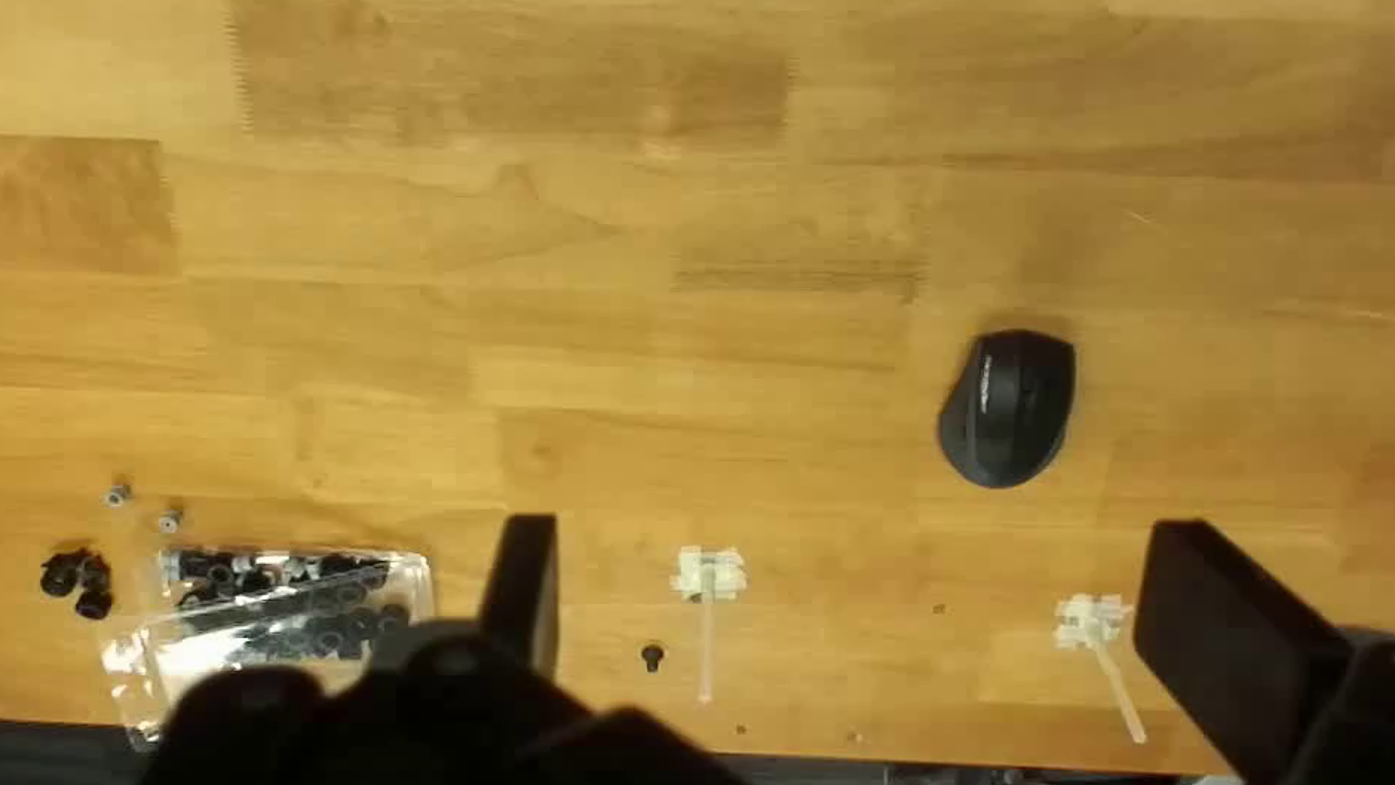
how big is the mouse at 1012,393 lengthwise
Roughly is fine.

9 centimeters

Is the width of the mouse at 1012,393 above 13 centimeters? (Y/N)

N

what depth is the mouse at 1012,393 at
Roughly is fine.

60 centimeters

